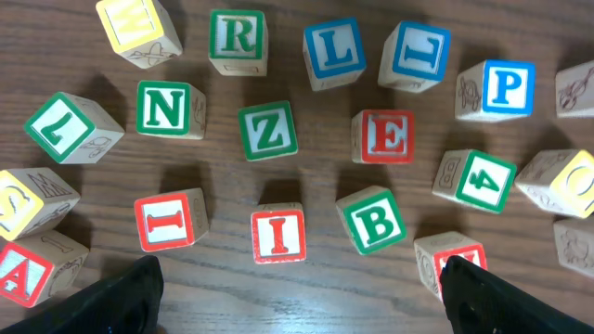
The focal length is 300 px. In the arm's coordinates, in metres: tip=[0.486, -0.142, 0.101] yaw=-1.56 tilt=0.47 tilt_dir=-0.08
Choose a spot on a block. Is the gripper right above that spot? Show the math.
Block: at (415, 54)
Going straight down, the gripper lands at: (291, 228)
Offset right in the image ≈ 0.069 m
Offset up in the image ≈ 0.099 m
Image right, in the arm's axes = (cos(yaw), sin(yaw)) = (cos(-1.56), sin(-1.56)) = (0.011, -1.000)
Image up, in the arm's axes = (-sin(yaw), cos(yaw)) = (1.000, 0.011)
Move = offset right × image right + offset up × image up = 0.069 × (0.011, -1.000) + 0.099 × (1.000, 0.011) = (0.100, -0.068) m
Goal = tip + move = (0.486, -0.142) + (0.100, -0.068) = (0.586, -0.210) m
Length of the move = √(0.100² + (-0.068)²) = 0.121 m
Lined up (within 0.02 m)? 0.121 ≥ 0.02, so no
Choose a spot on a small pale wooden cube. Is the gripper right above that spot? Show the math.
Small pale wooden cube: at (42, 259)
Going straight down, the gripper lands at: (291, 228)
Offset right in the image ≈ -0.140 m
Offset up in the image ≈ -0.019 m
Image right, in the arm's axes = (cos(yaw), sin(yaw)) = (cos(-1.56), sin(-1.56)) = (0.011, -1.000)
Image up, in the arm's axes = (-sin(yaw), cos(yaw)) = (1.000, 0.011)
Move = offset right × image right + offset up × image up = -0.140 × (0.011, -1.000) + (-0.019) × (1.000, 0.011) = (-0.021, 0.140) m
Goal = tip + move = (0.486, -0.142) + (-0.021, 0.140) = (0.465, -0.002) m
Length of the move = √((-0.021)² + 0.140²) = 0.142 m
Lined up (within 0.02 m)? 0.142 ≥ 0.02, so no
